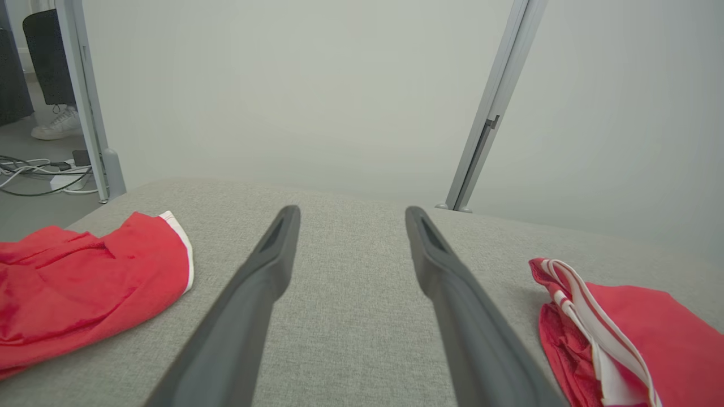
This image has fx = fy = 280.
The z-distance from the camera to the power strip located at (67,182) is 98.9 centimeters.
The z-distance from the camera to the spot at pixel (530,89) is 64.9 centimeters.
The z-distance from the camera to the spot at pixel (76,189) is 97.0 centimeters.
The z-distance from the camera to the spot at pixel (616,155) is 70.5 centimeters.
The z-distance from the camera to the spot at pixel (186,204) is 38.0 centimeters.
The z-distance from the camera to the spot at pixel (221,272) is 27.2 centimeters.
